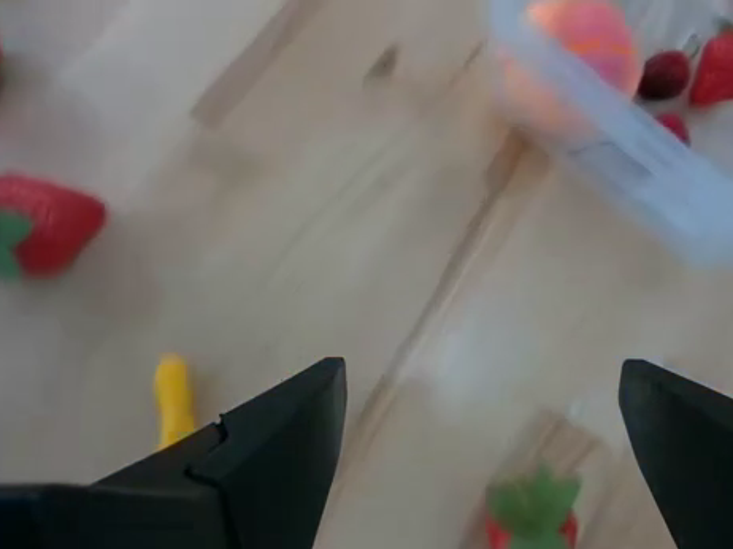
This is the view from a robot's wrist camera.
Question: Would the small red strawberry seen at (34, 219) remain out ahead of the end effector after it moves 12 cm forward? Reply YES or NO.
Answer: NO

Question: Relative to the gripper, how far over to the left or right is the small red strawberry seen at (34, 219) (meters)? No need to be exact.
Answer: 0.13 m to the left, approximately.

